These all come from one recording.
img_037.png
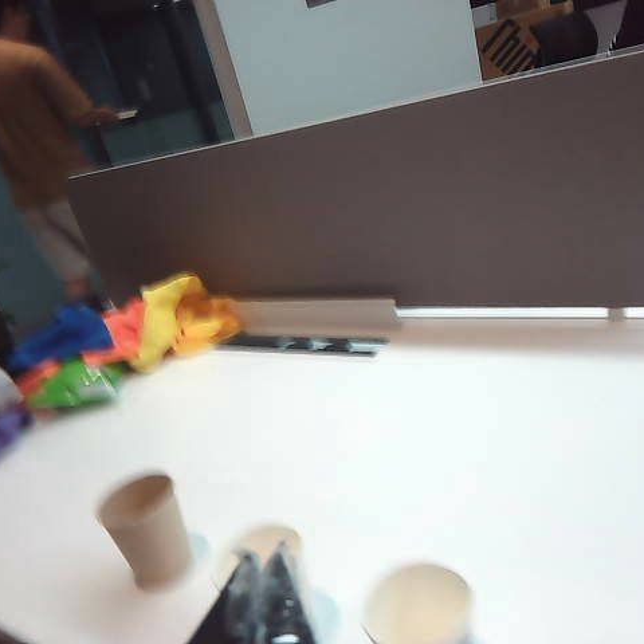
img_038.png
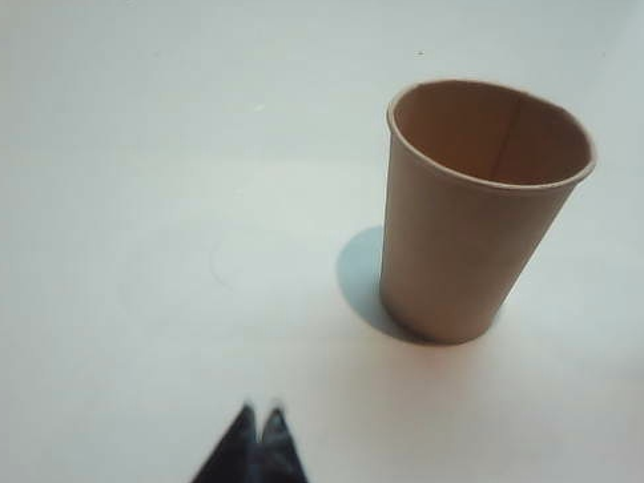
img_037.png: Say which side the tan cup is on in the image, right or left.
left

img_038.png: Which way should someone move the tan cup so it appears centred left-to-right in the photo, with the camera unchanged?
left

